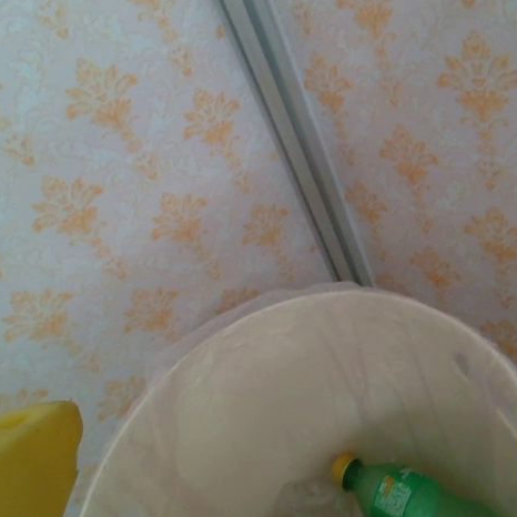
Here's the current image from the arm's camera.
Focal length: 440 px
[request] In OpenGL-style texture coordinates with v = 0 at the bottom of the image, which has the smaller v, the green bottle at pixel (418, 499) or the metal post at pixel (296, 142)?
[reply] the green bottle
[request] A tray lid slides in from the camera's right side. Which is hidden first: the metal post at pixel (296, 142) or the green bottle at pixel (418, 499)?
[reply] the green bottle
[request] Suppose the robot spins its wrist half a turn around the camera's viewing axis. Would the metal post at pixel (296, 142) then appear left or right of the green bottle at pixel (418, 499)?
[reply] right
